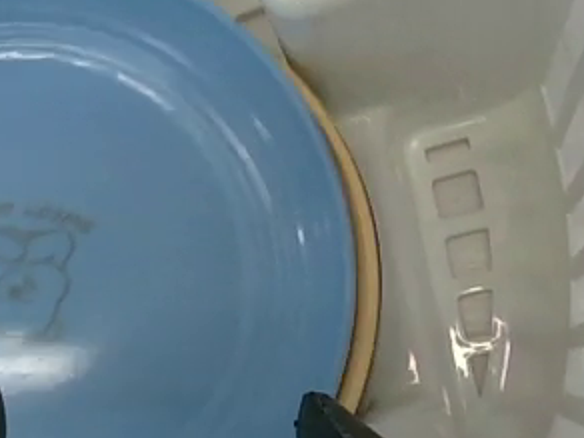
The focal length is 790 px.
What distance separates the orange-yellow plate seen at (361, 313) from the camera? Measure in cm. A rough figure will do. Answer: roughly 22 cm
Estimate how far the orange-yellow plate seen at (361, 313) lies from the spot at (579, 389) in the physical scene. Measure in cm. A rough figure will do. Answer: roughly 10 cm
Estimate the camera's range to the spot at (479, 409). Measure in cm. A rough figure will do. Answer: roughly 27 cm
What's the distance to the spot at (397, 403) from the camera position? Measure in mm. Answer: roughly 276 mm
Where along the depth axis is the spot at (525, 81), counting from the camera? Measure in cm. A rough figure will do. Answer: roughly 26 cm
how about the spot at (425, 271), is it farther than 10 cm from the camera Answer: yes
